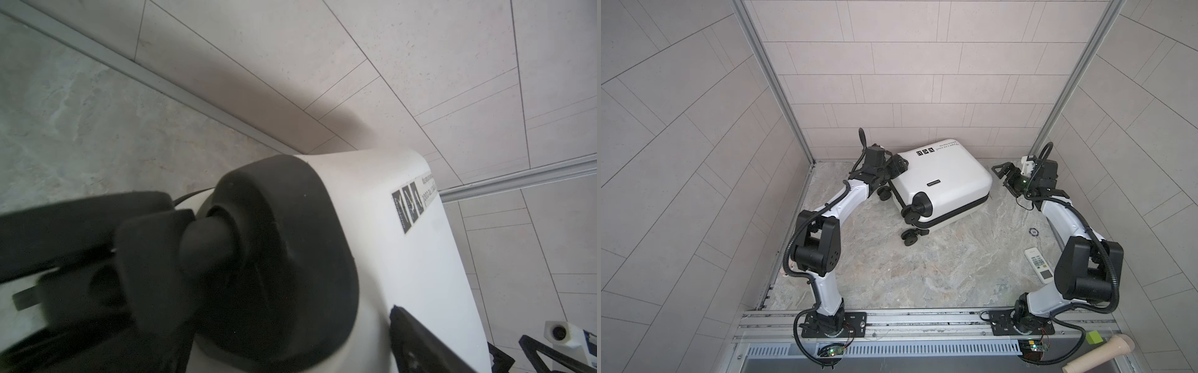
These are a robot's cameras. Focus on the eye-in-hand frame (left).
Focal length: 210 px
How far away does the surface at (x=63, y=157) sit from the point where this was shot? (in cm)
around 20.1 centimetres

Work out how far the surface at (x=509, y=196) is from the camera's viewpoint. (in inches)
around 22.6 inches

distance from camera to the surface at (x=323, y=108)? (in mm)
around 377 millimetres

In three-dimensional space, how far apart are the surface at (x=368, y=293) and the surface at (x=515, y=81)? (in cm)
around 43.3 centimetres

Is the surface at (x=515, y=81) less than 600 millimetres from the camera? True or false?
true

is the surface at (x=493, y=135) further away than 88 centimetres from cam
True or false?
false

